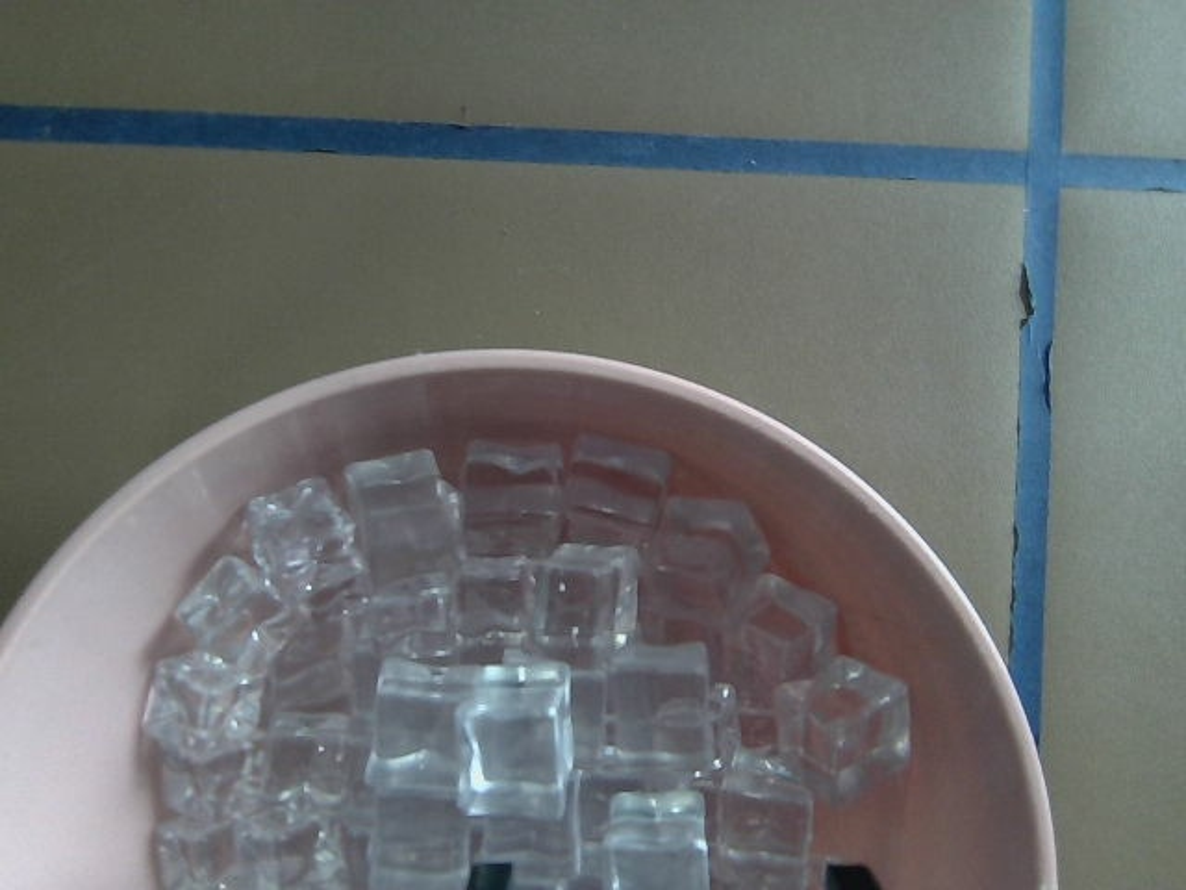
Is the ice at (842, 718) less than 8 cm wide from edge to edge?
Yes

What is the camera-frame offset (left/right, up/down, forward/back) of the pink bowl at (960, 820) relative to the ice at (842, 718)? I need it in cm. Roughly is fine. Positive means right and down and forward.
(2, 2, -2)

